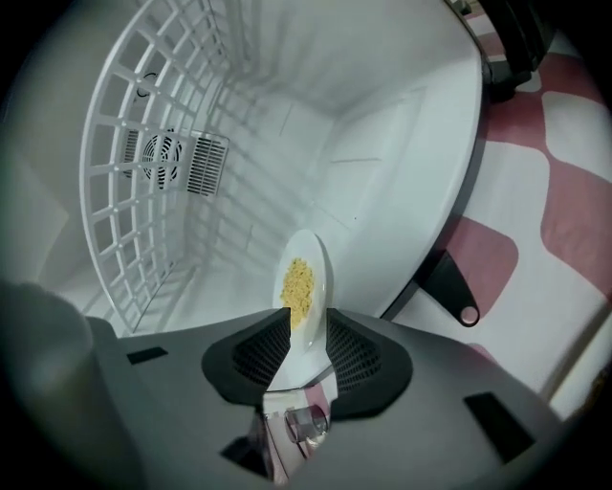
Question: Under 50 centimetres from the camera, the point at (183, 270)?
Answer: Yes

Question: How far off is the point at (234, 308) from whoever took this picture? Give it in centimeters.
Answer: Somewhere near 20.4 centimetres.

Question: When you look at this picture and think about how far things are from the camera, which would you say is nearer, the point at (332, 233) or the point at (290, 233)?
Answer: The point at (332, 233) is in front.

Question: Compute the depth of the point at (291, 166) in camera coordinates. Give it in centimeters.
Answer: 21.8 centimetres from the camera.

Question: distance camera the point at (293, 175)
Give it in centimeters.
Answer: Depth: 22.5 centimetres.

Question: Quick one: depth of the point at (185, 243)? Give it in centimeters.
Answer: Roughly 22.6 centimetres.

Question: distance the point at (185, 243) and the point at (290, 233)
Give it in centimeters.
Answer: About 20.3 centimetres apart.

